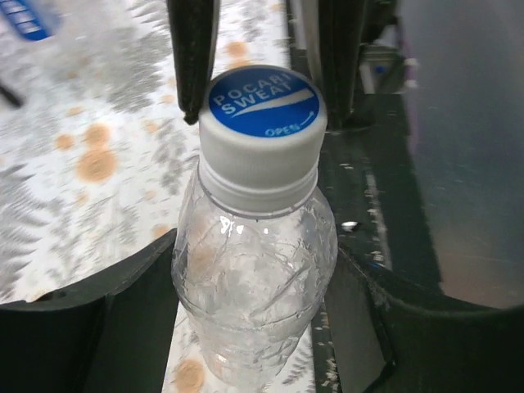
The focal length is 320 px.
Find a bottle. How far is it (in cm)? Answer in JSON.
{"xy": [255, 251], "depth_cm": 9.8}
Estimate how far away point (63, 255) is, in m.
0.333
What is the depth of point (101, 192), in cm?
36.1
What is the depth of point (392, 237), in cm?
34.9
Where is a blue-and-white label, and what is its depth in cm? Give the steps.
Pixel: (263, 101)
Opposite edges: (209, 101), (319, 101)
Size in pixels = 319 − 209 = 110 px
True size ≈ 2.6 cm
Depth = focal length × true size ÷ size in pixels = 320 × 2.6 ÷ 110 = 7.6 cm
